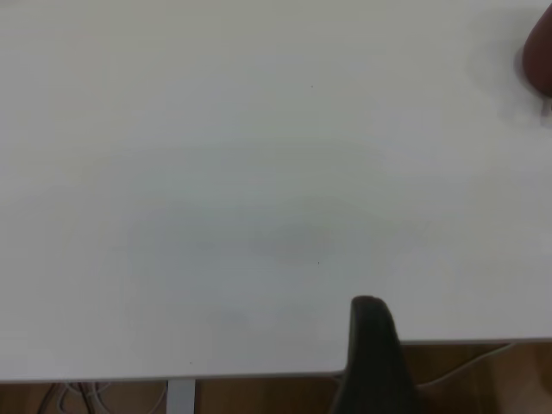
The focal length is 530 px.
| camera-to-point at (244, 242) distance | 50 cm |
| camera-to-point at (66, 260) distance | 49 cm |
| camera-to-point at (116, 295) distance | 48 cm |
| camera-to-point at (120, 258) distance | 49 cm |
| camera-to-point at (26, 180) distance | 53 cm |
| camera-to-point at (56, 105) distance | 56 cm |
